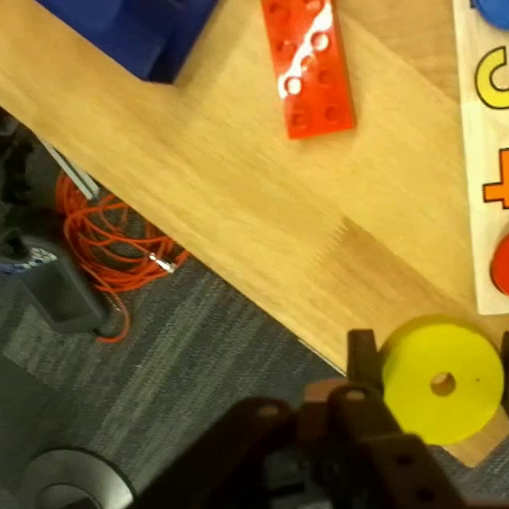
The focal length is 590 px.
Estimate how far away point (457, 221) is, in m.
0.296
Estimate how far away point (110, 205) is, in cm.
124.5
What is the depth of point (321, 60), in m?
0.267
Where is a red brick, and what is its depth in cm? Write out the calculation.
Location: (310, 72)
Endpoints: (273, 71), (344, 58)
Size in the image = sqrt((344 - 273)^2 + (71 - 58)^2) = 72 px
Real size ≈ 3.3 cm
Depth = focal length * real size / size in the image = 590 * 3.3 / 72 = 27.0 cm
